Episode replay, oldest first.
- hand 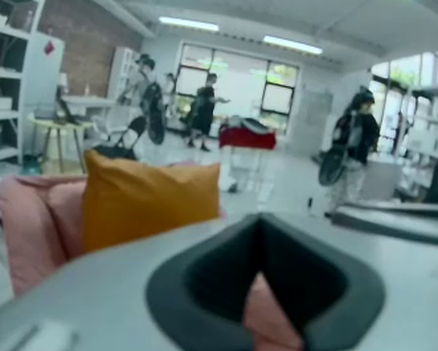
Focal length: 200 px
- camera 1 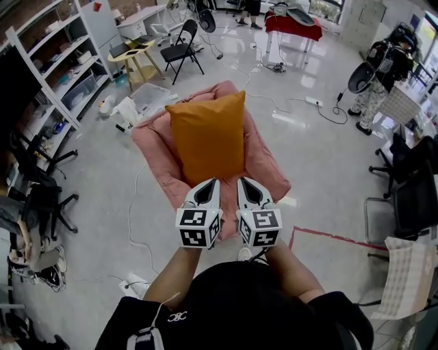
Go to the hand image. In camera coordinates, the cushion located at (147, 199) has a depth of 0.47 m.
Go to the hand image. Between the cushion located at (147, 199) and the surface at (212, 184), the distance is 0.19 m.
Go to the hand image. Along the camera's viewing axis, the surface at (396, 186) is 2.10 m out.
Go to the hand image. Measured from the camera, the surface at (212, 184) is 0.59 m away.
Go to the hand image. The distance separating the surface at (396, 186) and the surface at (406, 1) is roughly 2.44 m.
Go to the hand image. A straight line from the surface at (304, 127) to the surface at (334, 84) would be 1.39 m long.
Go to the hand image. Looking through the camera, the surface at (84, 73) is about 3.17 m away.
